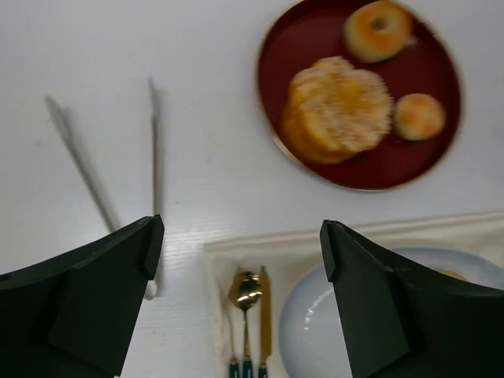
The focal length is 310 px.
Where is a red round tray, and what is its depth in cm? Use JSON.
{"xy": [305, 35], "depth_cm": 45.3}
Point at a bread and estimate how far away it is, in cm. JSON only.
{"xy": [376, 31], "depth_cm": 42.3}
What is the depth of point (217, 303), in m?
0.358
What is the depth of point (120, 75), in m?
0.415
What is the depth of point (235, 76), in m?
0.432
